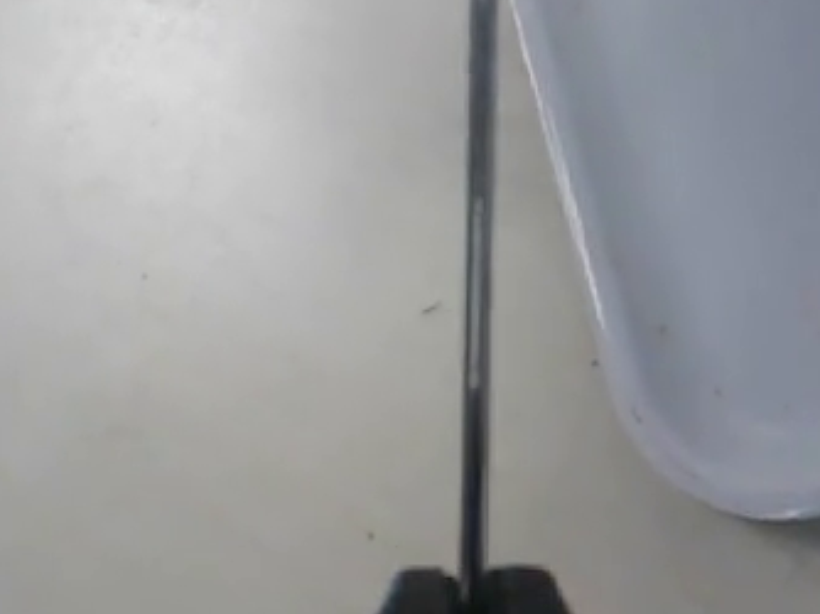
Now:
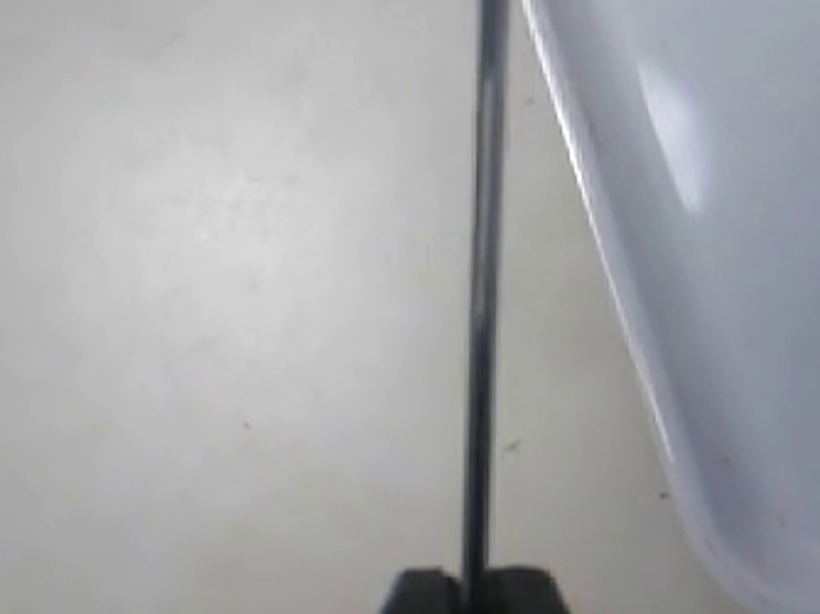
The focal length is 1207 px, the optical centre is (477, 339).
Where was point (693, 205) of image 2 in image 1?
[640, 41]
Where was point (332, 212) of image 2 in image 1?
[241, 41]
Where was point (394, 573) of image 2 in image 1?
[302, 440]
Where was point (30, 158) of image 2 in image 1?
out of view
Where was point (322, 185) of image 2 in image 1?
[230, 9]
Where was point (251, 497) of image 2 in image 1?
[150, 355]
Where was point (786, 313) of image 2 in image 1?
[737, 165]
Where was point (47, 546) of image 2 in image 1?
out of view
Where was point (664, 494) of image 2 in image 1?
[594, 362]
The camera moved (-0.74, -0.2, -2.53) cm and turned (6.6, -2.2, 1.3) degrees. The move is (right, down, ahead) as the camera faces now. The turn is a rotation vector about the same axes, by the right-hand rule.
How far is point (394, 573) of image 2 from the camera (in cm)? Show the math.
Same point in image 1: (302, 440)
Lens distortion: small
Without the rotation = (302, 440) rotated by (-6.6, 2.2, -1.3) degrees = (351, 585)
Parallax in x = 351 - 394 = -43 px
Pixels from centre = 351 - 477 = -126 px
Depth = (focal length * move right - pixels from centre * move ahead) / parallax = (1207 * (-0.74) - (-126) * (-2.53)) / (-43) = (-893.18 - 318.78) / (-43) = -1211.96 / (-43) = 28.2 cm
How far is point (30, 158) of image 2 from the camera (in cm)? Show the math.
Same point in image 1: out of view, so can't triangulate
Estimated depth ~ 38.1 cm
